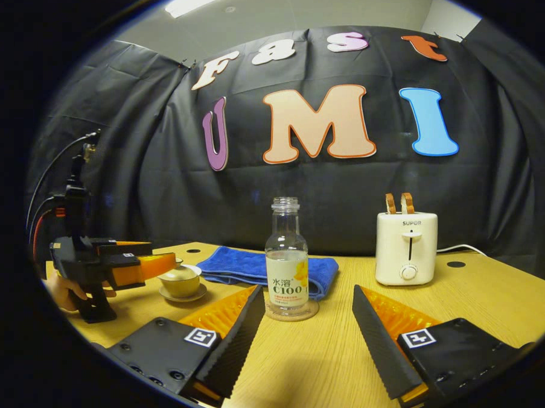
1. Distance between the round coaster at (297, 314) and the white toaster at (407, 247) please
~9 in
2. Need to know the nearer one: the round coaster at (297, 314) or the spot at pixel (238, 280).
The round coaster at (297, 314)
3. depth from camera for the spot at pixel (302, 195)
~24 in
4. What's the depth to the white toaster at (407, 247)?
~11 in
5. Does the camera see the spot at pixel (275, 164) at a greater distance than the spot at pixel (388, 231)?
Yes
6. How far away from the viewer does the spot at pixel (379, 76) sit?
~18 in
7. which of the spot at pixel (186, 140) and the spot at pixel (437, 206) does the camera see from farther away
The spot at pixel (186, 140)
